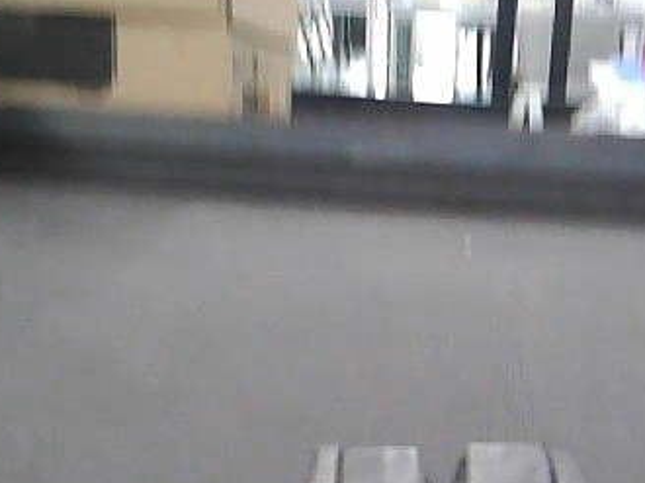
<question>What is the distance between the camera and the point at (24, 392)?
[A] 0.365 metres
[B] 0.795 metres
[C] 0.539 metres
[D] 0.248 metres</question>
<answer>C</answer>
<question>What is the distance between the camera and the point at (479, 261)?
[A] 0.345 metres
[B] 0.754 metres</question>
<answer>B</answer>
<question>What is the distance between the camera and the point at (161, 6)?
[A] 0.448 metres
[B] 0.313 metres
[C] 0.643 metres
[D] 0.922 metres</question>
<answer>D</answer>
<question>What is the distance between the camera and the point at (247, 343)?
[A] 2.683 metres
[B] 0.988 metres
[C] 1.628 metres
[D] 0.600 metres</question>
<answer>D</answer>
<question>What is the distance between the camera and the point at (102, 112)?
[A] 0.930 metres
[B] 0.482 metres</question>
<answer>A</answer>
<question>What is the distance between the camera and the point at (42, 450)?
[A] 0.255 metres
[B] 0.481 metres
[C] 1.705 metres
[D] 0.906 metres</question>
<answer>B</answer>
